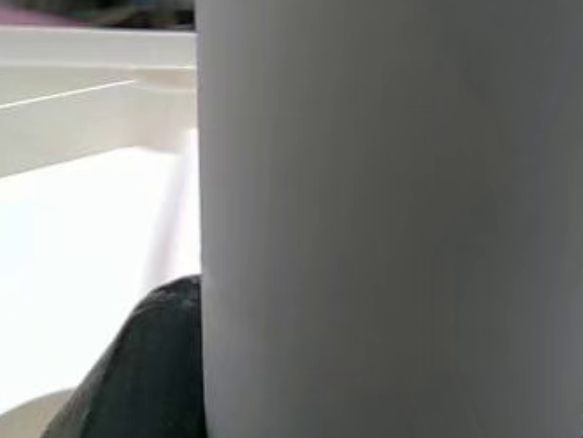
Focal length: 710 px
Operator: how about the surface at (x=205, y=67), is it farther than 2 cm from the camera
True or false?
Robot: True.
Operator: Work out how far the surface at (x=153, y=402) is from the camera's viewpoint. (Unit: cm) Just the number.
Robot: 6.2
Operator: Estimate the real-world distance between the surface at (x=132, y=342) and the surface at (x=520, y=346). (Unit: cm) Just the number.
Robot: 3.6
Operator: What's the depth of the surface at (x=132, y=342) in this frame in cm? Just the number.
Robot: 6.8
